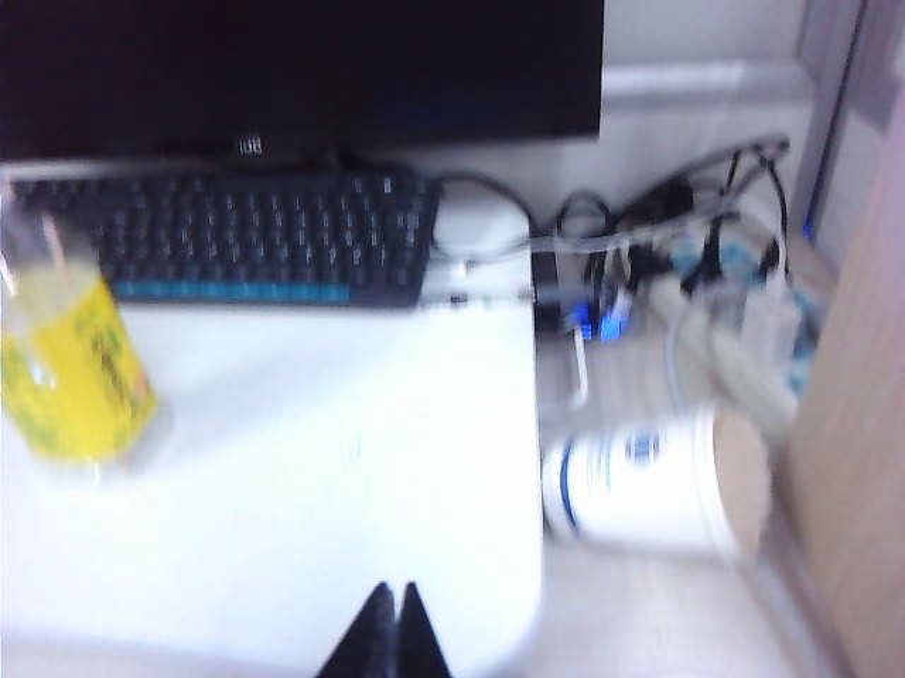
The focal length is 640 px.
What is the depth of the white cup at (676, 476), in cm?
31.0
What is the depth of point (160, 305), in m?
0.491
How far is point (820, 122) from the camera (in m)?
0.556
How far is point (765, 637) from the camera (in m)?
0.307
